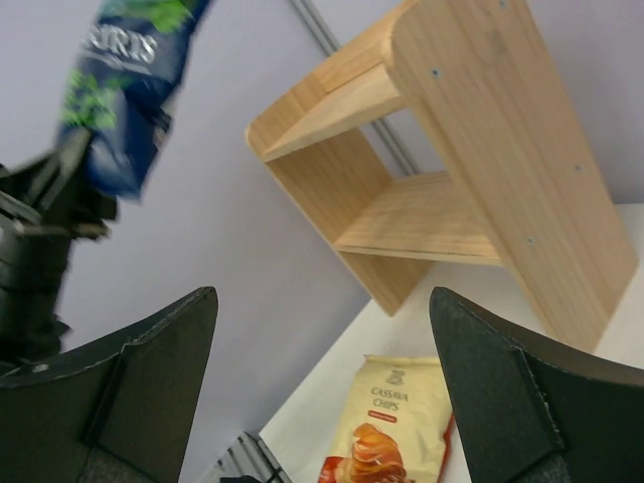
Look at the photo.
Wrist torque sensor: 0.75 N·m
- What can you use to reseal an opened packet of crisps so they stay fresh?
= A bag clip or clothes peg
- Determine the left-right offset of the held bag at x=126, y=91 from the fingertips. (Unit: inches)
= left 6.1
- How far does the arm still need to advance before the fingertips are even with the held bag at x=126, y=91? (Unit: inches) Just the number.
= 8.3
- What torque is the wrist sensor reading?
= The wrist torque sensor reads 0.75 N·m.
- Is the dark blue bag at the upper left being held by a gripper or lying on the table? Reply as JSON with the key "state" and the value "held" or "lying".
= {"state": "held"}
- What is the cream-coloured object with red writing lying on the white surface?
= It is a bag of cassava chips.
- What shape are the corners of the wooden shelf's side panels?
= The corners are rounded.
